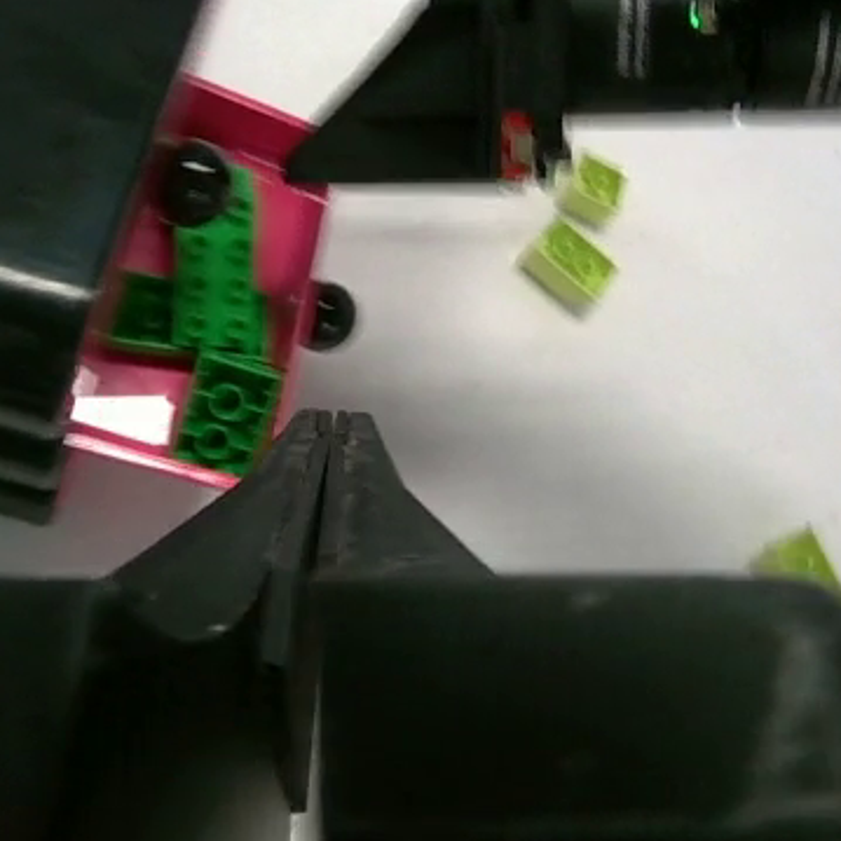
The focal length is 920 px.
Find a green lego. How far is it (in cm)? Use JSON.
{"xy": [563, 261], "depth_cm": 53.8}
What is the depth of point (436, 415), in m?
0.486
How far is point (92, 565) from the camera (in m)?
0.400
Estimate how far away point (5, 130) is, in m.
0.267
